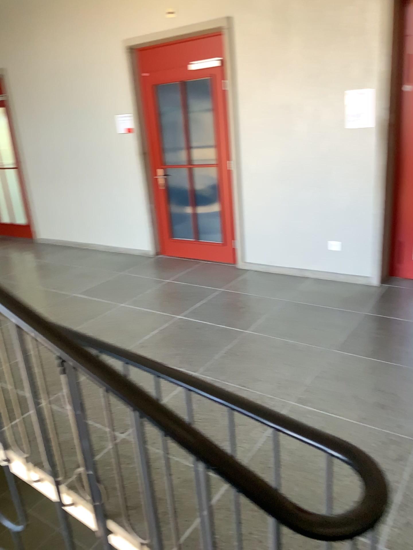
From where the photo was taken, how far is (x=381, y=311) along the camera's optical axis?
3.64 metres

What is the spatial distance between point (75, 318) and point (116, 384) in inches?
130

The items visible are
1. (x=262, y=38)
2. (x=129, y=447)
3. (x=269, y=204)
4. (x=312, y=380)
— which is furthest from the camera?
(x=269, y=204)

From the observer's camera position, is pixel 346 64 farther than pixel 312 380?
Yes

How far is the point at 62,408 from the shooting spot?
2.57 metres

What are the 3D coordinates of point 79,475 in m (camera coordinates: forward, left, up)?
(2.05, 0.57, -0.93)

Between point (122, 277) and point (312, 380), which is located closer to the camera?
point (312, 380)

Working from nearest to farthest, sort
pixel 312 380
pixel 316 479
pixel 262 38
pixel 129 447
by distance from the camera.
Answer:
pixel 316 479, pixel 129 447, pixel 312 380, pixel 262 38

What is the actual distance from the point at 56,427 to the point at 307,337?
1.84m

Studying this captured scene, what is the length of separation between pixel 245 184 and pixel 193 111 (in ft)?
3.36

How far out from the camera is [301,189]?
4395 millimetres

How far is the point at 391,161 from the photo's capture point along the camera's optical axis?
3.85 meters

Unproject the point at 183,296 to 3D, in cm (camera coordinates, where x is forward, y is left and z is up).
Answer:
(431, 21, -26)

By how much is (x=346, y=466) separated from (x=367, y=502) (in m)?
0.45

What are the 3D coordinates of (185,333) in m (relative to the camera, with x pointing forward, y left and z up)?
(3.60, 0.16, -0.51)

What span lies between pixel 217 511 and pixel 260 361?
1282 mm

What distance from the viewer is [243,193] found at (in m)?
4.77

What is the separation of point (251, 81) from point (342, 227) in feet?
5.35

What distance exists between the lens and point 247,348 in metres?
3.29

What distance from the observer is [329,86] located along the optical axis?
395 cm

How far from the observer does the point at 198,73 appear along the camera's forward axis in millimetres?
4691

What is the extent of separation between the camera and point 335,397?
2631 mm

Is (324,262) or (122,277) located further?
(122,277)
